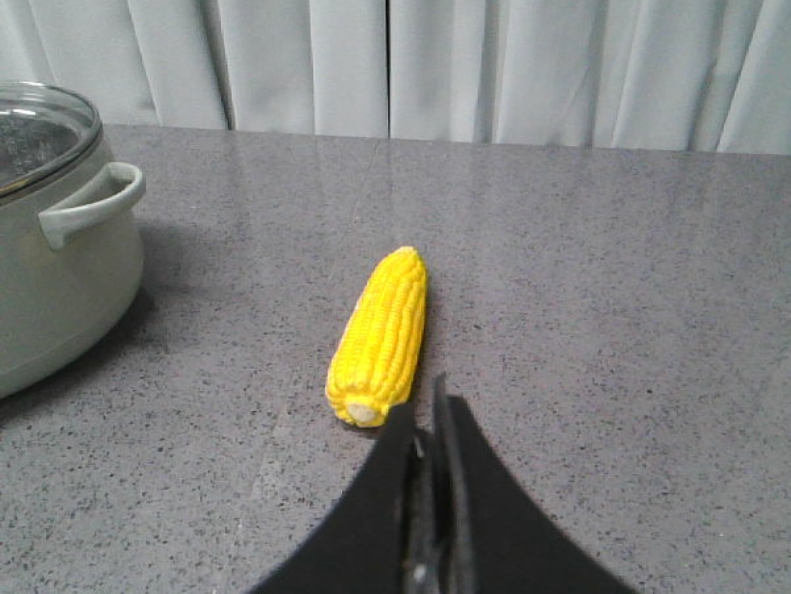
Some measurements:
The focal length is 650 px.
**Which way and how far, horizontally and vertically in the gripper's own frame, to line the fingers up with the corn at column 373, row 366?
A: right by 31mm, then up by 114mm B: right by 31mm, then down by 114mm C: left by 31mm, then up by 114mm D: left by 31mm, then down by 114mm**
D

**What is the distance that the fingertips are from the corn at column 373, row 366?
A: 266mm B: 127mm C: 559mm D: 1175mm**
A

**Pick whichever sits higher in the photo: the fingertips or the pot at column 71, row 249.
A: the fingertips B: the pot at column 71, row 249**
B

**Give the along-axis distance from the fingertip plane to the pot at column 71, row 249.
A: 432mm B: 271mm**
B

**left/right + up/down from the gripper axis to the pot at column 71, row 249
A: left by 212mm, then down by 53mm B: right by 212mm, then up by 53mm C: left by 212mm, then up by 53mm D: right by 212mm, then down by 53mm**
A

